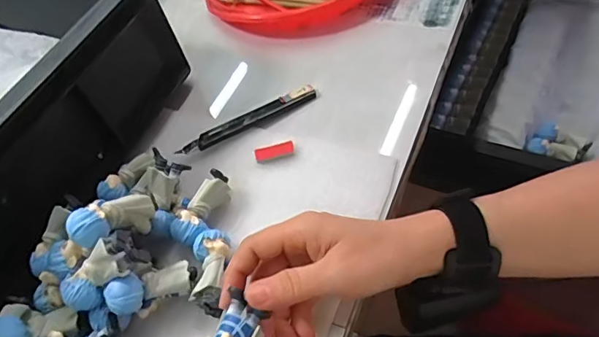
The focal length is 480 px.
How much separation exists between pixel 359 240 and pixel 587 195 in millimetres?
155

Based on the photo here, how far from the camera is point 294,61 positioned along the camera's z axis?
49.2 cm

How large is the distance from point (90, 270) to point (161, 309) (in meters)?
0.06

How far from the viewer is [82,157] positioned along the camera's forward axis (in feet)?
1.39

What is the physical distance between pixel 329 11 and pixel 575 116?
37.7 centimetres

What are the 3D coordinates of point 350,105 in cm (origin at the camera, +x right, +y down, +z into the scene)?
(4.8, -5.9, 44.8)

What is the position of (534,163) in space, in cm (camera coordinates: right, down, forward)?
(26.9, -0.5, 55.0)

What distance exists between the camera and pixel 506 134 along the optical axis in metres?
0.61

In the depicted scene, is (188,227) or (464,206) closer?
(464,206)

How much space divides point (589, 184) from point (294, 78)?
0.907 feet

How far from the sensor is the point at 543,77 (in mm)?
667

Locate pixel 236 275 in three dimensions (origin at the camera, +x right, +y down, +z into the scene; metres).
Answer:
(-0.039, 0.066, 0.294)

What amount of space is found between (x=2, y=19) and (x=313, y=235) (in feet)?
1.59

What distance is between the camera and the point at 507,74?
670 mm

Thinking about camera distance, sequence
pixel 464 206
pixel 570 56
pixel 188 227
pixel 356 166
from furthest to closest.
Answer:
pixel 570 56
pixel 356 166
pixel 188 227
pixel 464 206

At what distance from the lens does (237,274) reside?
0.966 ft

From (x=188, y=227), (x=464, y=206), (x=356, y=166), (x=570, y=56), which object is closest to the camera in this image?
(x=464, y=206)

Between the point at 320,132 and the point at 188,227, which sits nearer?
the point at 188,227

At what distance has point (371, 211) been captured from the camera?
0.38 metres

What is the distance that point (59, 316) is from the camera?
33.8cm

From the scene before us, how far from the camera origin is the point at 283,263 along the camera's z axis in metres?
0.31

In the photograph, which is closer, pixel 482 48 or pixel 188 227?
pixel 188 227

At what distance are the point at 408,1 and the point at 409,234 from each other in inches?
12.94
